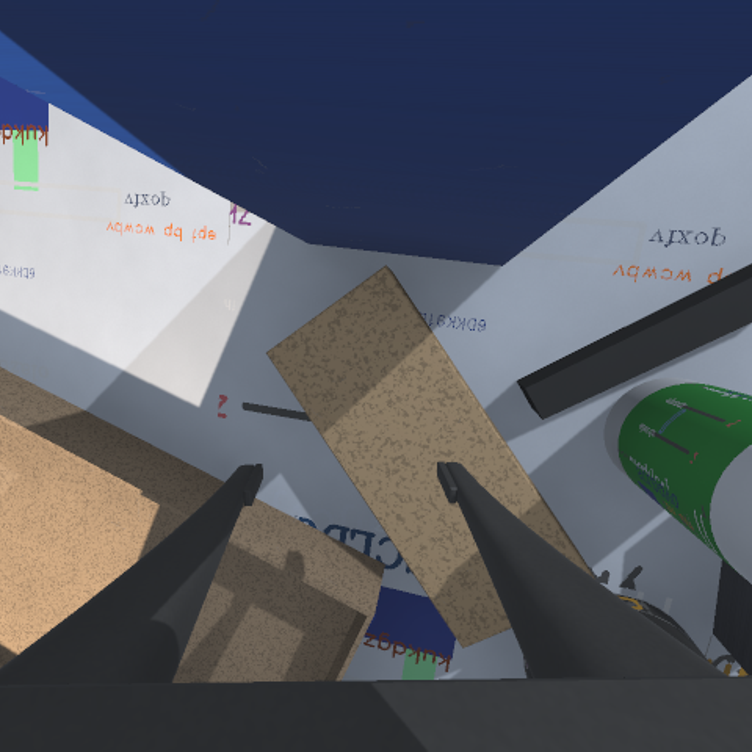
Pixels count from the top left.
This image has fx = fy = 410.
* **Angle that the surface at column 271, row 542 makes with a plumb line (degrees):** 0
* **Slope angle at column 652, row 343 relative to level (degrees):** 0
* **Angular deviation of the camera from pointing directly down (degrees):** 12
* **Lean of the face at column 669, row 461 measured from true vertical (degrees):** 0
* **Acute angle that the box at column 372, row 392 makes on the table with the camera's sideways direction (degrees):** 56
